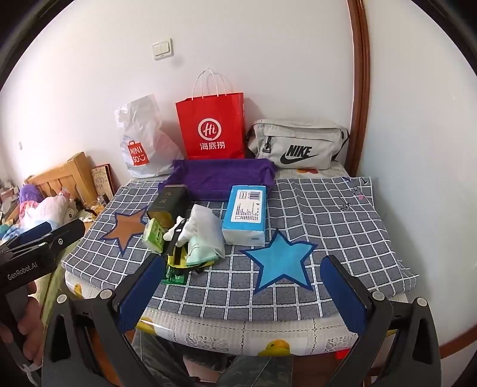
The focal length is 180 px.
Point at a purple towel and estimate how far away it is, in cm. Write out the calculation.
Location: (209, 180)
Opposite edges: (165, 181), (274, 179)
Apparent span = sqrt((274 - 165)^2 + (181 - 179)^2) = 109 px
Physical span ≈ 35.7 cm
Distance = focal length * physical span / apparent span = 180 * 35.7 / 109 = 59.0 cm
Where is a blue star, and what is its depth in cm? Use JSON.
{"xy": [282, 258], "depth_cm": 36.7}
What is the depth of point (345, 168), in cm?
78.3
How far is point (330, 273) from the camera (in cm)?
9.1
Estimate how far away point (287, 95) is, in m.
0.63
